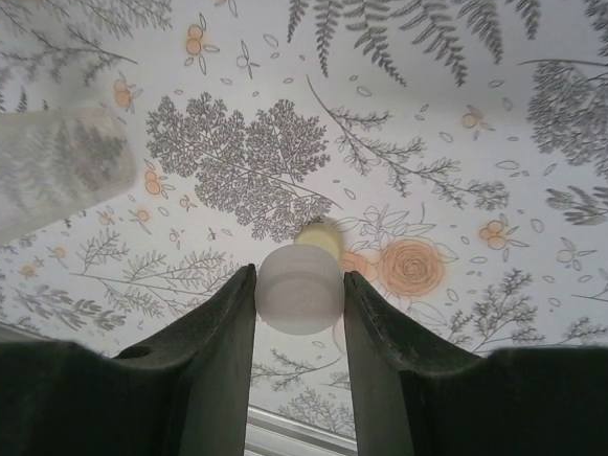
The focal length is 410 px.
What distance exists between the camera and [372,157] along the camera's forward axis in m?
0.238

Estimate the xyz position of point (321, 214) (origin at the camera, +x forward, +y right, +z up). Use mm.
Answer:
(257, 11, 8)

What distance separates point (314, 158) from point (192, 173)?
0.274 feet

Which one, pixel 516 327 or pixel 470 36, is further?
pixel 516 327

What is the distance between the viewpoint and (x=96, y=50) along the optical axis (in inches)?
10.14

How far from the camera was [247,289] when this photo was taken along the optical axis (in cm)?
12.1

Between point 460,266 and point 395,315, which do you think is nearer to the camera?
point 395,315

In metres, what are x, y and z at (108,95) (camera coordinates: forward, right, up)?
(0.266, -0.128, 0.086)

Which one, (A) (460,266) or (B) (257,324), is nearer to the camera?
(A) (460,266)

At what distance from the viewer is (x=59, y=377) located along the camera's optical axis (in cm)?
3.4

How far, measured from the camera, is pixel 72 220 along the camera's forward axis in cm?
30.9

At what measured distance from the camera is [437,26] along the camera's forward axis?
0.207m

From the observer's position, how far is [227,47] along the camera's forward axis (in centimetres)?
23.7

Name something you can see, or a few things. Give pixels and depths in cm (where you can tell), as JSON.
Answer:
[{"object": "white bottle cap", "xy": [299, 288], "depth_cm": 13.6}, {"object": "pale yellow cap", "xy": [321, 240]}, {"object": "clear bottle", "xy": [42, 173]}]

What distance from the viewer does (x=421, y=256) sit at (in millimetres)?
250

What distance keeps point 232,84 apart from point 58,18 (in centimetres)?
12.3

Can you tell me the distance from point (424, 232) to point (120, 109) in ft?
0.685

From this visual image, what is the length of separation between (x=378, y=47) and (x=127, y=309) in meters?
0.264
